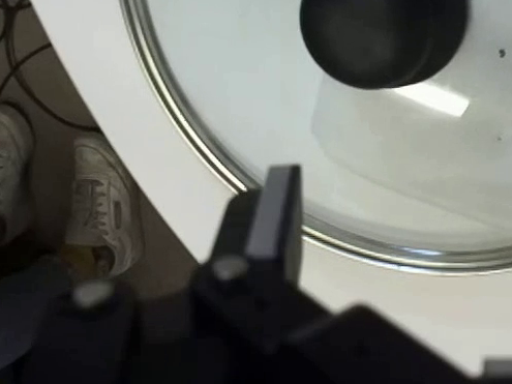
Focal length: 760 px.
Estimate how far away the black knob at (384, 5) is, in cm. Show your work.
Actual span ≈ 5.6 cm
Endpoints: (301, 5), (468, 5)
Span in pixels = 468 - 301 = 167 px
Depth = focal length · actual span / span in pixels = 760 · 5.6 / 167 = 25.5 cm
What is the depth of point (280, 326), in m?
0.10
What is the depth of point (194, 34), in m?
0.34
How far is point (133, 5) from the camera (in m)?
0.34
